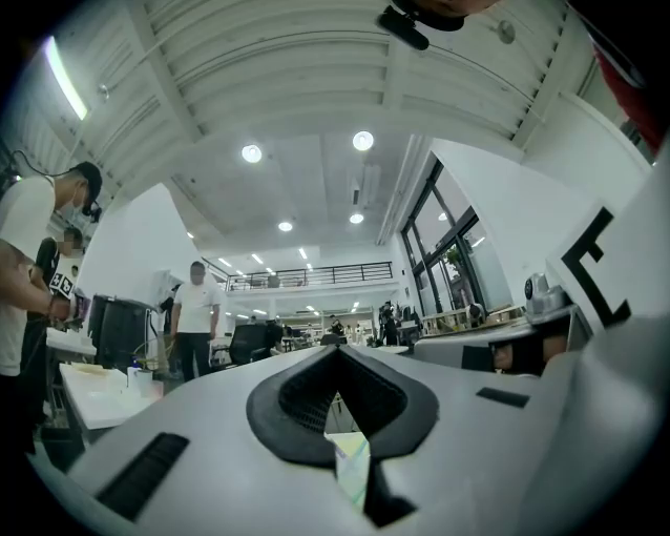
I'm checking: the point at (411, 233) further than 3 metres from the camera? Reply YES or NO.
YES
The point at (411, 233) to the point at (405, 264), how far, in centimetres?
110.7 centimetres
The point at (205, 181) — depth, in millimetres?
3826 millimetres
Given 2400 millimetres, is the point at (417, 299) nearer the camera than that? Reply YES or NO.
NO
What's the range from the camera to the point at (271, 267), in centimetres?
697.2 centimetres
